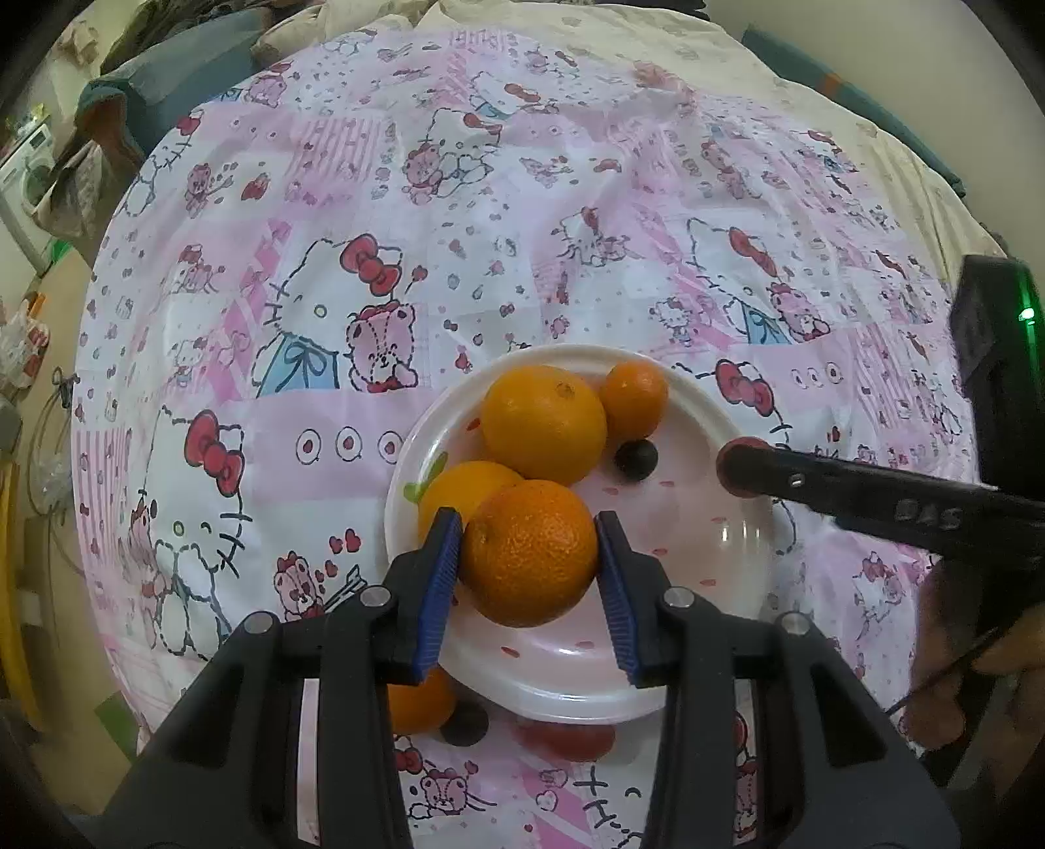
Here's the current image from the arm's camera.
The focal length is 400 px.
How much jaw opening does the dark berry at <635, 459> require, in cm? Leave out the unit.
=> 2.5
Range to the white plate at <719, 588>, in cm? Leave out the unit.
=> 18.3
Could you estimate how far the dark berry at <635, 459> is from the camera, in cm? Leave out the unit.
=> 21.2
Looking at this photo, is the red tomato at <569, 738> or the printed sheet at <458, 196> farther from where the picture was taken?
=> printed sheet
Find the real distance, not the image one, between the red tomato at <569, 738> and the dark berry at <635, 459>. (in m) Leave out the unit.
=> 0.149
